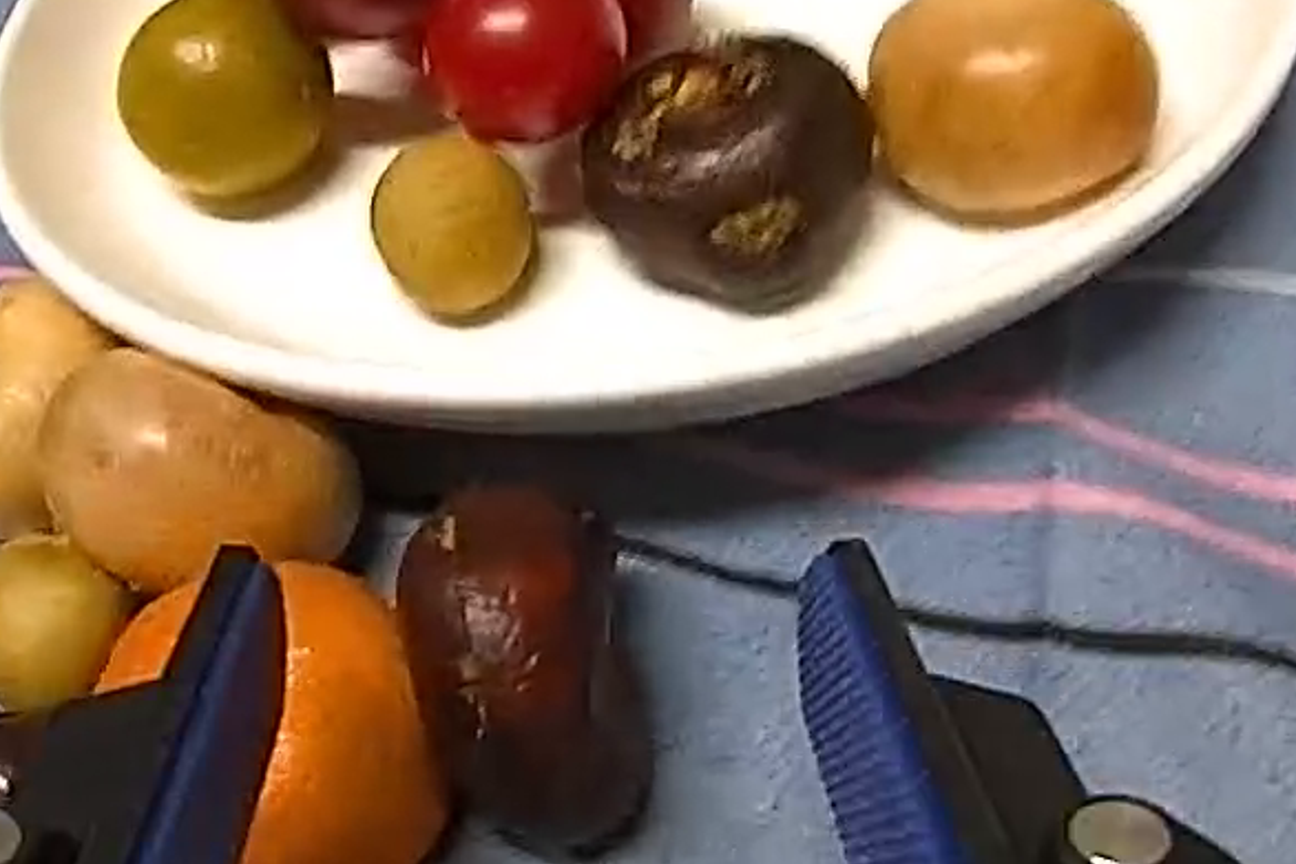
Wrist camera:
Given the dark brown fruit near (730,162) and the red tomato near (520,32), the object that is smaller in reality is the red tomato.
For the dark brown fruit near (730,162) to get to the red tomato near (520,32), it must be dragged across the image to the left.
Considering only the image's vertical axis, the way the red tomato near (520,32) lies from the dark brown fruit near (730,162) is up.
